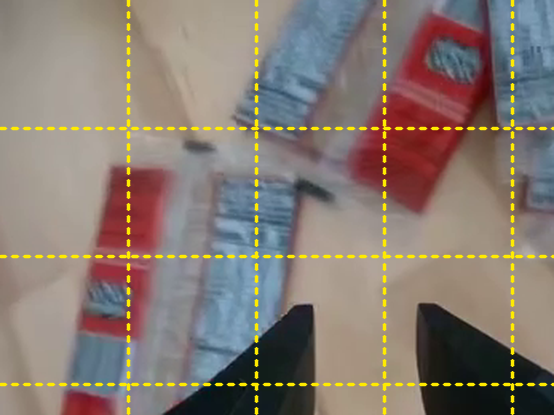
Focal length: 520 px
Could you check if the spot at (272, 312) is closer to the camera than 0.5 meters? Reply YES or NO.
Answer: YES
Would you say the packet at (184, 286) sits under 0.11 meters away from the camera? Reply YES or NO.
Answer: NO
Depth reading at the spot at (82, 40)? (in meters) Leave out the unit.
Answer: 0.312
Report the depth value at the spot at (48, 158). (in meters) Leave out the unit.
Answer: 0.301
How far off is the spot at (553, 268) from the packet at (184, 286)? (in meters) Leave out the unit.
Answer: 0.169
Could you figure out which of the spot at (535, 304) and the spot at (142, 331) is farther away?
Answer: spot at (142, 331)
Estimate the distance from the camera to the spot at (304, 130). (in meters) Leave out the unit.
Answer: 0.256
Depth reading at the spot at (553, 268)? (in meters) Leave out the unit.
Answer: 0.213
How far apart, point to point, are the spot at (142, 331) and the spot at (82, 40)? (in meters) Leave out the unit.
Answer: 0.173
